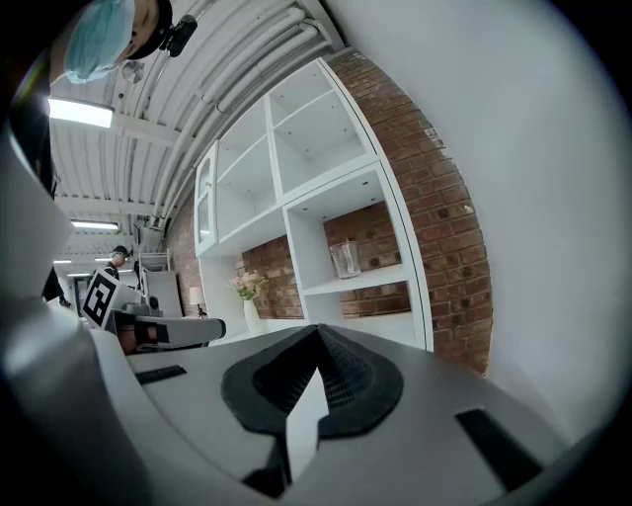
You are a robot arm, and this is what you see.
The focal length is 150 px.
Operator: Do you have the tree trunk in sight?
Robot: no
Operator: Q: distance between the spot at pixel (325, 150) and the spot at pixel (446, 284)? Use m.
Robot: Looks like 0.765 meters.
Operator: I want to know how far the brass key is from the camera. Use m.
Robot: This photo doesn't show any brass key.
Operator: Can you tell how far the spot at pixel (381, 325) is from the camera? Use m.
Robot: I'd estimate 0.503 meters.
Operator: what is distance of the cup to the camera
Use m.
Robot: Looks like 0.396 meters.
